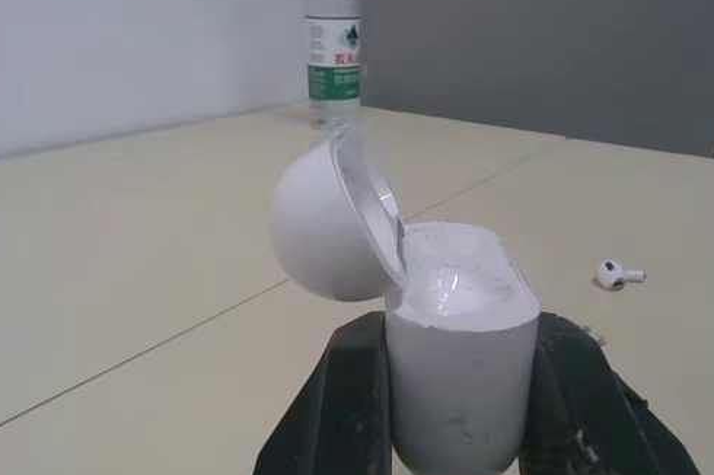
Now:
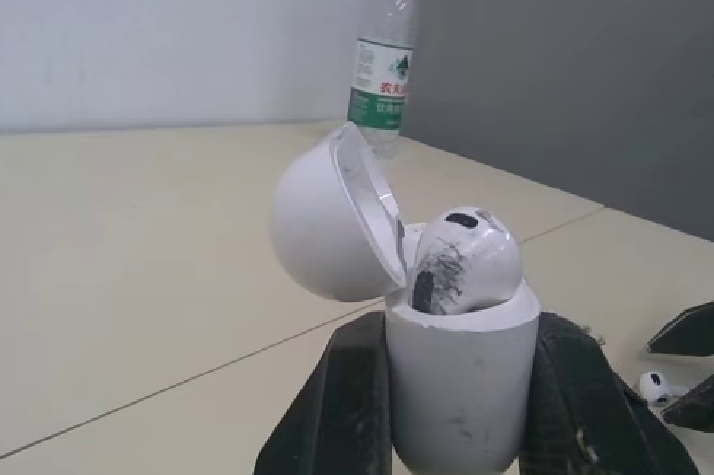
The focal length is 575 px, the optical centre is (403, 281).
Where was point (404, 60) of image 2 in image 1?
[352, 30]
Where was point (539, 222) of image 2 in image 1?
[503, 161]
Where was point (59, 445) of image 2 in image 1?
[83, 396]
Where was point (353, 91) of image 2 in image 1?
[309, 68]
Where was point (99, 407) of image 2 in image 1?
[113, 364]
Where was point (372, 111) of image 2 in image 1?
[330, 84]
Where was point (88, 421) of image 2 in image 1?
[105, 376]
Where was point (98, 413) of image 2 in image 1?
[113, 368]
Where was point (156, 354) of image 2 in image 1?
[157, 317]
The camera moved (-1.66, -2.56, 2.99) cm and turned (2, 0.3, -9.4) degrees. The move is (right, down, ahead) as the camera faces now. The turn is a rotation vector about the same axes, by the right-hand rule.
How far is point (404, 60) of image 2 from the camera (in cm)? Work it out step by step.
Match in image 1: (352, 30)
Lens distortion: small
With the camera's turn undone = (352, 30) rotated by (-2, -0.3, 9.4) degrees = (389, 48)
Parallax in x = 389 - 404 = -15 px
Pixels from centre = 389 - 403 = -14 px
Depth = (focal length * move right - pixels from centre * move ahead) / parallax = (575 * (-1.66) - (-14) * 2.99) / (-15) = (-954.5 - (-41.86)) / (-15) = -912.64 / (-15) = 60.8 cm
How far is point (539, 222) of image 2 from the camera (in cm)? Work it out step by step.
Match in image 1: (503, 161)
Lens distortion: small
With the camera's turn undone = (503, 161) rotated by (-2, -0.3, 9.4) degrees = (516, 199)
Parallax in x = 516 - 539 = -23 px
Pixels from centre = 516 - 403 = 113 px
Depth = (focal length * move right - pixels from centre * move ahead) / parallax = (575 * (-1.66) - 113 * 2.99) / (-23) = (-954.5 - 337.87) / (-23) = -1292.37 / (-23) = 56.2 cm
